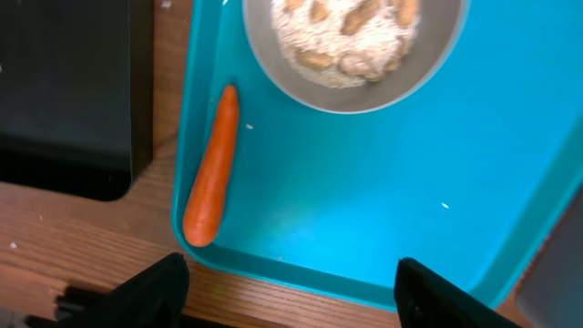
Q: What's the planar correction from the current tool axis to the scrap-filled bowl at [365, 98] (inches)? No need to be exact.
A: right by 2; up by 1
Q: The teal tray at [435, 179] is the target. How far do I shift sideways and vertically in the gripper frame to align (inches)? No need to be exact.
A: right by 5; down by 2
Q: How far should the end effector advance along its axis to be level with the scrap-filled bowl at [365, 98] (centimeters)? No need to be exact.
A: 12
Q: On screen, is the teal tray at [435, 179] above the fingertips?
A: yes
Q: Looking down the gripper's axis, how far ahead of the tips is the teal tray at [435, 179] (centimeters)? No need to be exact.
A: 14
